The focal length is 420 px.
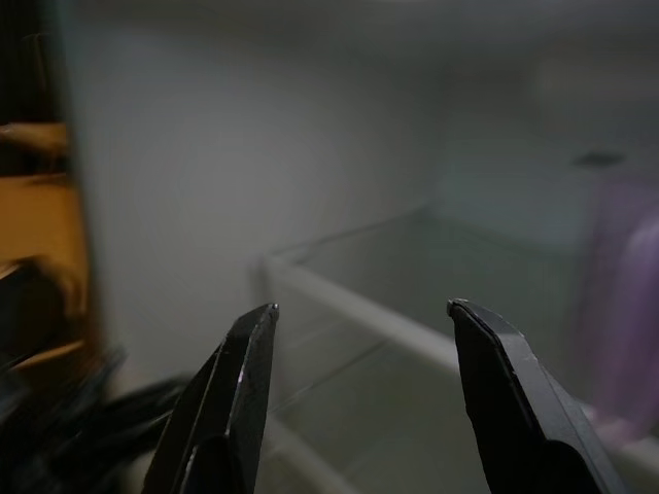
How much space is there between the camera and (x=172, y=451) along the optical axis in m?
0.065

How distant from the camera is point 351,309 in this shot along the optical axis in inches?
11.23

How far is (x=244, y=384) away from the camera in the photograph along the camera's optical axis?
0.078 m

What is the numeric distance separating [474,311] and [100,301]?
0.264 metres

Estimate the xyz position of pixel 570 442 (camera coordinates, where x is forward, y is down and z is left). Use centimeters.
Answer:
(6.4, 3.2, -3.7)

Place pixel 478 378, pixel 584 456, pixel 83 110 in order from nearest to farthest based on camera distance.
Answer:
1. pixel 584 456
2. pixel 478 378
3. pixel 83 110

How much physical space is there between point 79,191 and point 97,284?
63 mm

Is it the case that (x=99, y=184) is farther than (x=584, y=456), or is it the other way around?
(x=99, y=184)

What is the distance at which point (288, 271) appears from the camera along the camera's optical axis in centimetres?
39.2

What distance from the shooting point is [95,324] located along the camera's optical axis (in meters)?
0.278

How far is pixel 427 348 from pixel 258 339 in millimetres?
170

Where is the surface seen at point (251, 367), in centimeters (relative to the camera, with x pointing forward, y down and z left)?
(8.4, 2.7, 1.6)

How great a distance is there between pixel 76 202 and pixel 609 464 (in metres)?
0.287

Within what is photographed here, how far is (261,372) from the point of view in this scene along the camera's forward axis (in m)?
0.089

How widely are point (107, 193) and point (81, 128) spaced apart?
4.3 cm

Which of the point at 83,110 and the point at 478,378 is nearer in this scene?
the point at 478,378

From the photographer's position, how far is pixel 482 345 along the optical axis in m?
0.087

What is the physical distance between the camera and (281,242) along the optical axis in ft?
1.245

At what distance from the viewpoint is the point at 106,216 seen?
27.2cm

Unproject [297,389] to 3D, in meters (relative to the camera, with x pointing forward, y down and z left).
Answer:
(0.436, 0.161, 0.035)

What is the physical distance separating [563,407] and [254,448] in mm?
55

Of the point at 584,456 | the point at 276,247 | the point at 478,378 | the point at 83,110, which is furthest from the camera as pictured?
the point at 276,247

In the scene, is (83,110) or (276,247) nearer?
(83,110)
